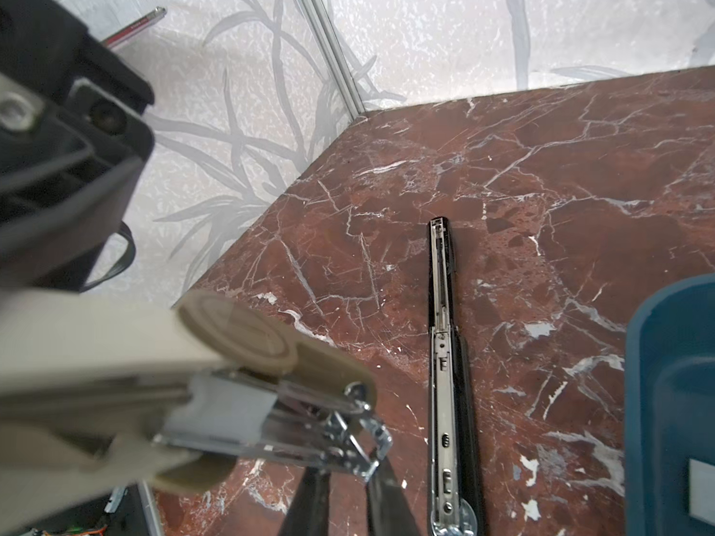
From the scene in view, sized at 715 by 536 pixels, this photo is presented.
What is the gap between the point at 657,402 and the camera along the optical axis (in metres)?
0.208

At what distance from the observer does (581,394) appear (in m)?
0.233

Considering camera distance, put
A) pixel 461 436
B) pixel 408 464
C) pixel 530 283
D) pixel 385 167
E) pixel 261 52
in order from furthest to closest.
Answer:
pixel 261 52 > pixel 385 167 > pixel 530 283 > pixel 408 464 > pixel 461 436

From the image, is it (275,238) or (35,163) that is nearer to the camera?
(35,163)

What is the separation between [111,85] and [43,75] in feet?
0.048

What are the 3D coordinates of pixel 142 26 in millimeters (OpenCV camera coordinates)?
(-298, -313, 443)

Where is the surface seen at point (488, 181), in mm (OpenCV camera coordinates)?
(165, -102, 423)

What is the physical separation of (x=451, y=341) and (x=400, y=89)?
616mm

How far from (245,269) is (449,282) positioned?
1.210ft

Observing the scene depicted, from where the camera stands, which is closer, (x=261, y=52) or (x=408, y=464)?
(x=408, y=464)

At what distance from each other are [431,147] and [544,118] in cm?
15.6

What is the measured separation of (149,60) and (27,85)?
2.032ft

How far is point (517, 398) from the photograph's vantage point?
0.815ft

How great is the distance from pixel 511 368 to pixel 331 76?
0.736 metres

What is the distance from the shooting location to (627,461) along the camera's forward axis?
0.494ft

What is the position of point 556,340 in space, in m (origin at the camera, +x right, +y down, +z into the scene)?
(0.157, 0.055, 0.264)

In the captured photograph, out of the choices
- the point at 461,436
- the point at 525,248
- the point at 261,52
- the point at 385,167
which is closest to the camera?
the point at 461,436

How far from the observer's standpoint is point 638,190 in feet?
1.055

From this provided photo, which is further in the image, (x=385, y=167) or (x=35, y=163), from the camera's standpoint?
(x=385, y=167)

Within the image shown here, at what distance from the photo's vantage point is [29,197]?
63mm

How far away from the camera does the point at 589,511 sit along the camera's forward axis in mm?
193

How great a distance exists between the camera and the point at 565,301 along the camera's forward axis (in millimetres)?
281

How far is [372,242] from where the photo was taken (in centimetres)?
44.7
